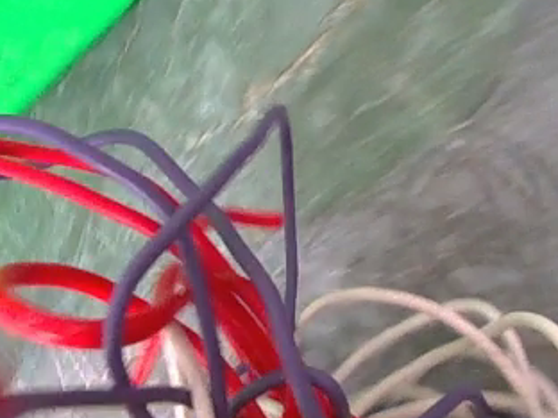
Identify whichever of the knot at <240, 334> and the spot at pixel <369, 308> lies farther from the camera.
the spot at pixel <369, 308>
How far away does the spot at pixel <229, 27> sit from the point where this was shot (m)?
0.140m
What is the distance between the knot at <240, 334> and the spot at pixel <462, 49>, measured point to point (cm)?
5.7cm
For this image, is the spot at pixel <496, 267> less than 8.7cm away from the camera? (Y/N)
N
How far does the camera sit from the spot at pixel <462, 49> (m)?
0.110m
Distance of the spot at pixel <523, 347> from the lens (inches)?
4.2in
